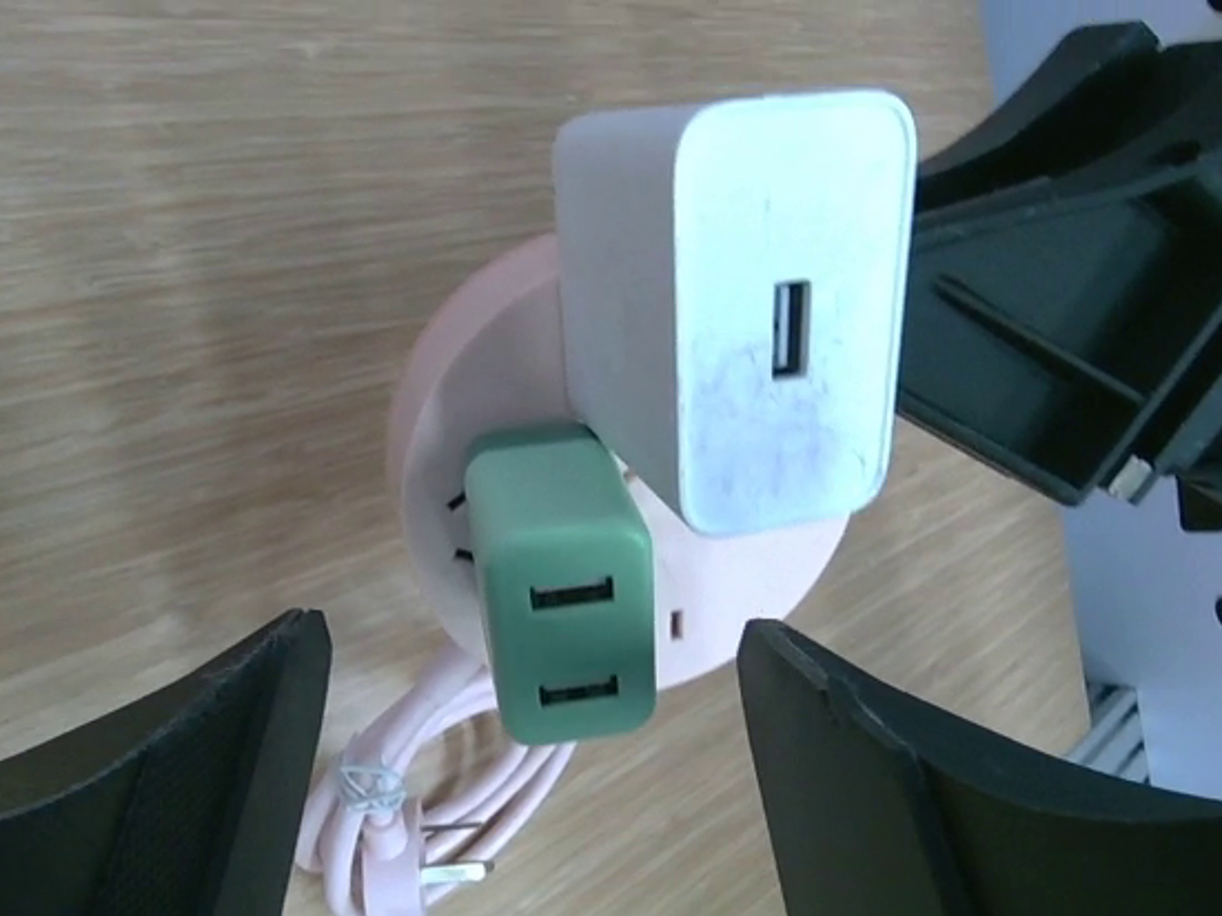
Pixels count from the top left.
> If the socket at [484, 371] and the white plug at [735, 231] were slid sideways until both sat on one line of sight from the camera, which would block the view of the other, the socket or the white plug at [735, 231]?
the white plug
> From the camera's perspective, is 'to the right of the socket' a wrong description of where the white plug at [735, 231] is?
no
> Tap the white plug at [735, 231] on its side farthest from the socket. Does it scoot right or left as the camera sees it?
left
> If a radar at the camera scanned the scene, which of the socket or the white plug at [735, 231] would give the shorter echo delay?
the white plug
